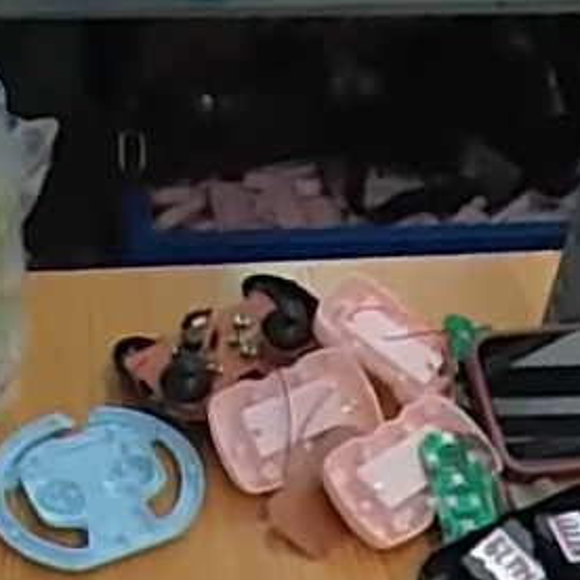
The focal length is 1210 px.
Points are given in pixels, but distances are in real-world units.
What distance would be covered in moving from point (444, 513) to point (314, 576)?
2.70 inches

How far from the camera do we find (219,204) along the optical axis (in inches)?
53.97

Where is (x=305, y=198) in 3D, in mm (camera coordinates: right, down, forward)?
(17, -101, 1363)

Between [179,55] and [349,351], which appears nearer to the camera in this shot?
[349,351]

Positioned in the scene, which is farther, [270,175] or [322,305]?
[270,175]

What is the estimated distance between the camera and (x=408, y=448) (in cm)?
60.1

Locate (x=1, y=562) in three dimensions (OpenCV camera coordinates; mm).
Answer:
(-135, 127, 554)

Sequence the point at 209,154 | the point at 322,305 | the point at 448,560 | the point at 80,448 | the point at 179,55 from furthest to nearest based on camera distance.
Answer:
1. the point at 209,154
2. the point at 179,55
3. the point at 322,305
4. the point at 80,448
5. the point at 448,560

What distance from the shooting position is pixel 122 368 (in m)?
0.637

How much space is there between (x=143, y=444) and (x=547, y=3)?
0.676 m

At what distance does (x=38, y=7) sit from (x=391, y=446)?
54.8 cm

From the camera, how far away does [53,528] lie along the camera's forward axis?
0.561 metres

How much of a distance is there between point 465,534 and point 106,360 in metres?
0.213

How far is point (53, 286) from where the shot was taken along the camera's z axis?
2.329ft

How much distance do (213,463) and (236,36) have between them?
2.554ft

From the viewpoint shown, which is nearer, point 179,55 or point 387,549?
point 387,549

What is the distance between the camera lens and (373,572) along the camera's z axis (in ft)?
1.876

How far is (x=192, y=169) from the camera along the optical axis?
149.6 centimetres

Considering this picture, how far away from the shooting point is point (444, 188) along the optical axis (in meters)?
1.412

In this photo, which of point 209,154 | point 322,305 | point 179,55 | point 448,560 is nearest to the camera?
point 448,560

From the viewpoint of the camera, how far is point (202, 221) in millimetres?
1378

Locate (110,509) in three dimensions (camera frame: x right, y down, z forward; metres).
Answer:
(-0.086, 0.106, 0.575)

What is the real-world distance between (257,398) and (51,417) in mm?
106
